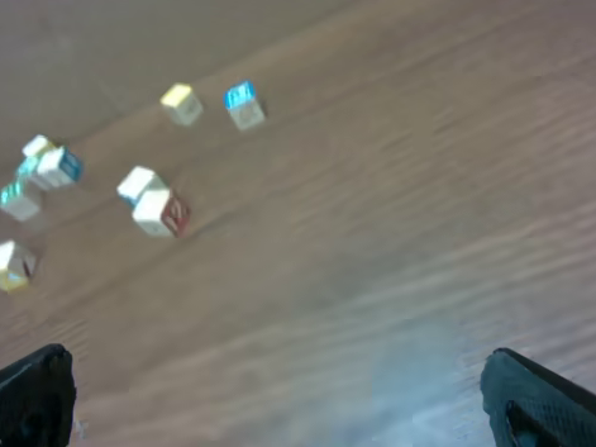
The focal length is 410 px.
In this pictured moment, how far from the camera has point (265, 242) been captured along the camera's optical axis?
12.61 inches

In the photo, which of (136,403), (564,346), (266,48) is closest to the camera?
(564,346)

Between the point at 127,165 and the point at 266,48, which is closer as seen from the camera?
the point at 127,165

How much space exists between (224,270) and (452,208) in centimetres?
17.2

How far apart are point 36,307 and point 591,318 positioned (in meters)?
0.422

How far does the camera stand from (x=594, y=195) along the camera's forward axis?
0.253 meters

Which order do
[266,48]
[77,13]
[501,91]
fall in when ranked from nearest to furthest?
[501,91], [77,13], [266,48]

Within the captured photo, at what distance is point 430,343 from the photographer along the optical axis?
0.234m

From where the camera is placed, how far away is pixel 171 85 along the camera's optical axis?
20.43 inches

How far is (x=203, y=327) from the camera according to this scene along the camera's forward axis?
0.292 meters

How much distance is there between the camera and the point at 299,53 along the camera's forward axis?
47.6cm

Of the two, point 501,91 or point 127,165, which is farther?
point 127,165

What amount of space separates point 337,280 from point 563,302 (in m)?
0.129

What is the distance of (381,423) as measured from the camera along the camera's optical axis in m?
0.217

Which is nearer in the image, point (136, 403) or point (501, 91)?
point (136, 403)

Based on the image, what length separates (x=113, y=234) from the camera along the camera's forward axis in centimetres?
39.1

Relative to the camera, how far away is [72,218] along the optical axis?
0.432 m

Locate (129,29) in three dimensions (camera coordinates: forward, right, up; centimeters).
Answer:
(46.2, -19.3, 22.2)

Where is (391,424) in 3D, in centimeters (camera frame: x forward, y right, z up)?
(21.5, 4.9, -10.5)

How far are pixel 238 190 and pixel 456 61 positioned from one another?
229mm

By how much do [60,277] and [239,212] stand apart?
0.617ft

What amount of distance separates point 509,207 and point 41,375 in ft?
0.881

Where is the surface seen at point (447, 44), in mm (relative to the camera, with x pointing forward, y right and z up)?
(391, 142, 170)
